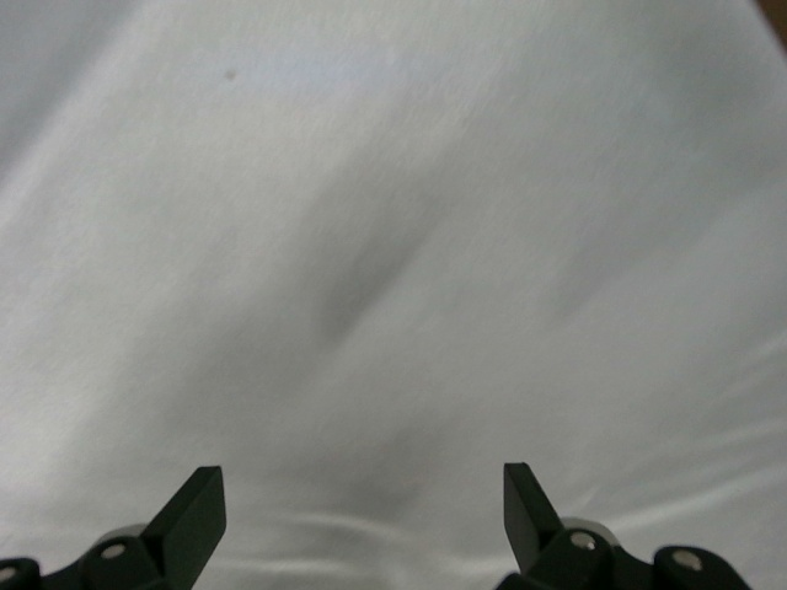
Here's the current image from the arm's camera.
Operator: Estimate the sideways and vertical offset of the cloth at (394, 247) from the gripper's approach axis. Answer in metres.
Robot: Move the gripper 0.010 m to the right and 0.076 m up.
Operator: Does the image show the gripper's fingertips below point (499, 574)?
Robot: No.
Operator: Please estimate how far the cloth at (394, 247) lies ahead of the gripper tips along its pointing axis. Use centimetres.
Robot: Around 4.3 cm forward.
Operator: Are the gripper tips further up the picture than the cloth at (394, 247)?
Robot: No.
